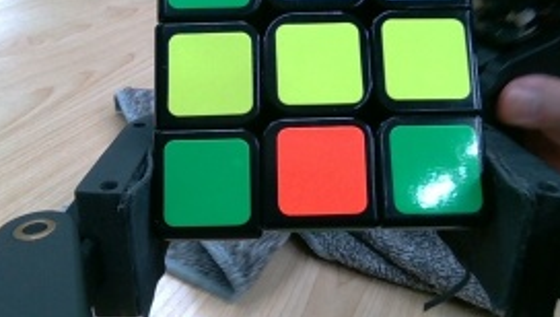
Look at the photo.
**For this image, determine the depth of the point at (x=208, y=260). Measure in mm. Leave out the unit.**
220

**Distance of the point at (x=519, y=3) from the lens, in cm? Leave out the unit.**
20.5

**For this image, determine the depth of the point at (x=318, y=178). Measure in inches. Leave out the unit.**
2.8

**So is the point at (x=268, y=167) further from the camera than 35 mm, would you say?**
yep

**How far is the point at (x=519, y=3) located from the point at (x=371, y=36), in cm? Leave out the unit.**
17.2

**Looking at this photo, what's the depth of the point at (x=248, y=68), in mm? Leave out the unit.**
72

